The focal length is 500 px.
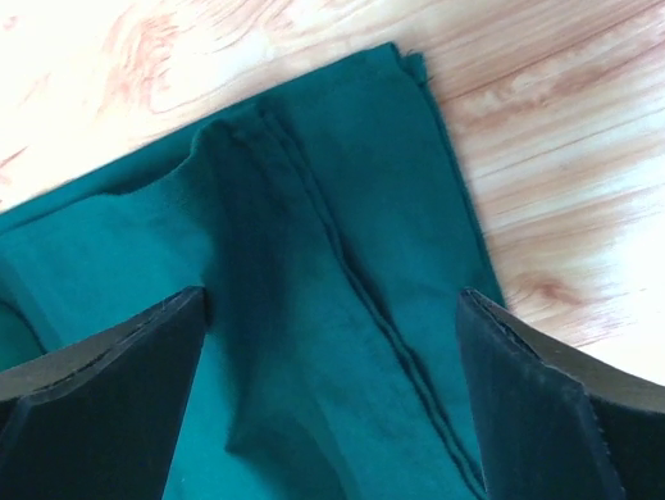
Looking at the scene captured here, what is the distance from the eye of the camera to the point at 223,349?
0.197m

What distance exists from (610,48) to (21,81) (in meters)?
0.216

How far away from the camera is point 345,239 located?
0.168 m

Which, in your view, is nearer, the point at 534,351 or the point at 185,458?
the point at 534,351

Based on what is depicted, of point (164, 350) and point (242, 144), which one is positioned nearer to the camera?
point (164, 350)

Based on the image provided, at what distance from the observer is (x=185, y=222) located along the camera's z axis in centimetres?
18.3

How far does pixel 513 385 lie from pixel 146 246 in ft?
0.499

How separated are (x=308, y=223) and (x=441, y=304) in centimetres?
5.2

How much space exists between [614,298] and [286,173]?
0.354 feet

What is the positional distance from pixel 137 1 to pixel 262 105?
2.34 inches

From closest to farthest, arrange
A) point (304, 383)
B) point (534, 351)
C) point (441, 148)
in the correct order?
point (534, 351)
point (441, 148)
point (304, 383)

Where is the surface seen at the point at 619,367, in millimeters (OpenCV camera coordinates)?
(85, 35, 145)

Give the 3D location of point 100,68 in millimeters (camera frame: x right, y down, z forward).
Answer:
(-87, -68, 187)

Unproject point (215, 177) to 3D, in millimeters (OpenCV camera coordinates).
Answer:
(-40, -25, 174)

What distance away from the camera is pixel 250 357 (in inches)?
7.67

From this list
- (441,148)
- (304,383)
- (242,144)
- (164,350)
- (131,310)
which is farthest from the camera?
(131,310)

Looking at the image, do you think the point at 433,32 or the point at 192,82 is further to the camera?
the point at 192,82

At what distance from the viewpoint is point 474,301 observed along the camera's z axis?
0.134 metres

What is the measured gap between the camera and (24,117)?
211 mm

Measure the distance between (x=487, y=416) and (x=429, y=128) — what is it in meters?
0.080

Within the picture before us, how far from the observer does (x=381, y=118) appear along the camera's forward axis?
0.492 feet

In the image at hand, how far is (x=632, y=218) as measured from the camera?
0.431 ft

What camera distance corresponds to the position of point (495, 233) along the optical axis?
0.484 feet
